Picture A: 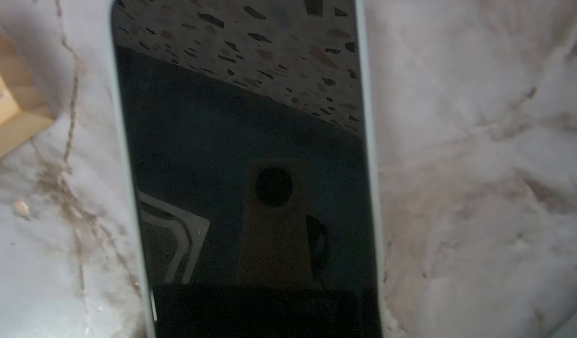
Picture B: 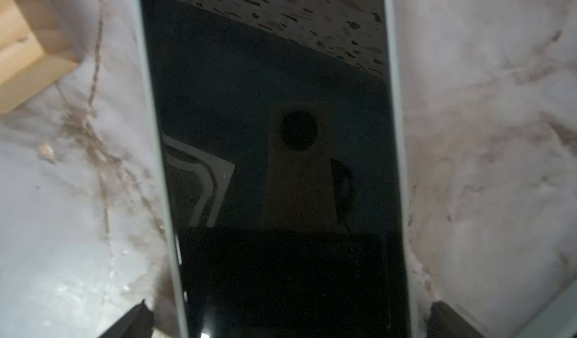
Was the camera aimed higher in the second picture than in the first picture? No
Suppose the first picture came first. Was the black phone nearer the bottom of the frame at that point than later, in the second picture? Yes
